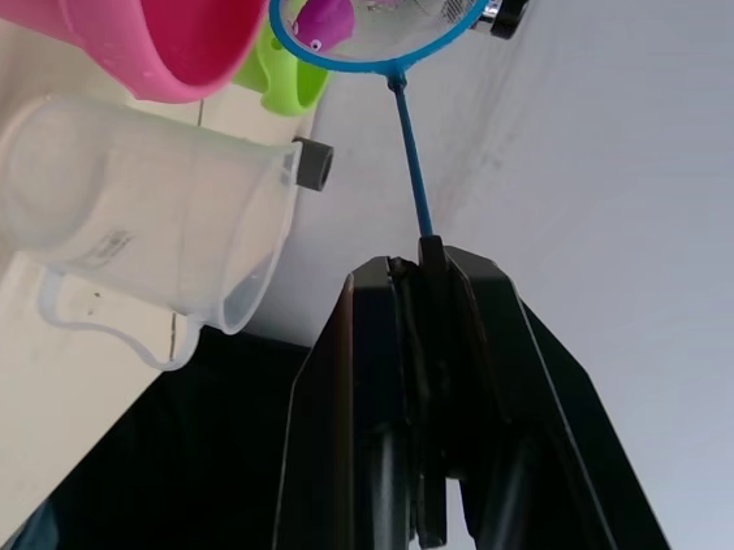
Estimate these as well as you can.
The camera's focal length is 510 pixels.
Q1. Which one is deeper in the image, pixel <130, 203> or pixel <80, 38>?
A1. Pixel <130, 203>.

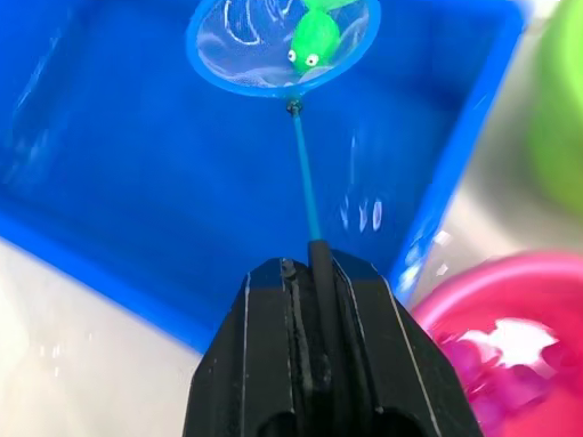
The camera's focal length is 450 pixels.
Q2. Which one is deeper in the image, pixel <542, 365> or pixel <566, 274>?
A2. Pixel <542, 365>.

